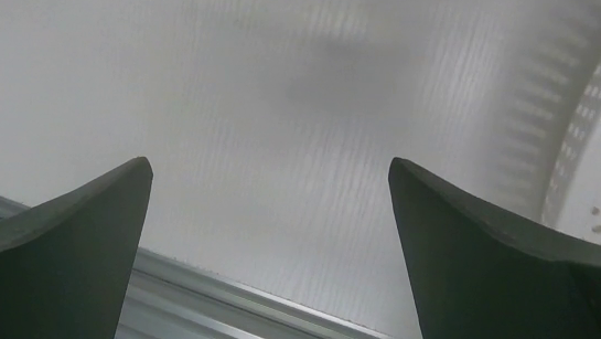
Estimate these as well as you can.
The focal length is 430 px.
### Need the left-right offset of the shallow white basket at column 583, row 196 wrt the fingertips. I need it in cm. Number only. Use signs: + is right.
+18.9

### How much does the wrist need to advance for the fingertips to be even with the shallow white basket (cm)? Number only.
4.7

